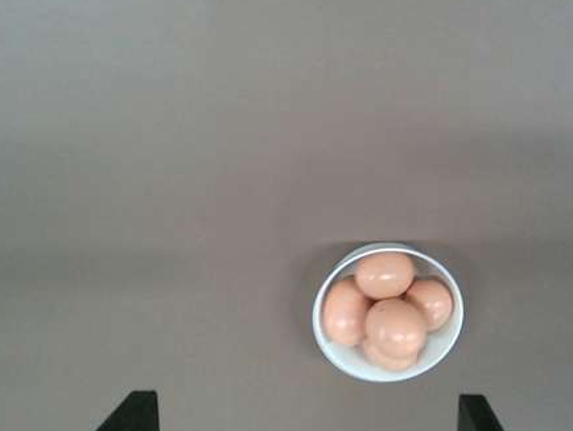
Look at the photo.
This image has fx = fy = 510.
**If the left and right halves of the photo were swapped, would the egg near column 383, row 273 end up in the left half?**
yes

**When packing a bag, which of the egg near column 383, row 273 or the bowl near column 347, row 358 is the bulkier item to fit in?**
the bowl

**Someone directly behind the camera, looking where it looks, wants to face the egg near column 383, row 273. Should they turn left or right?**
right

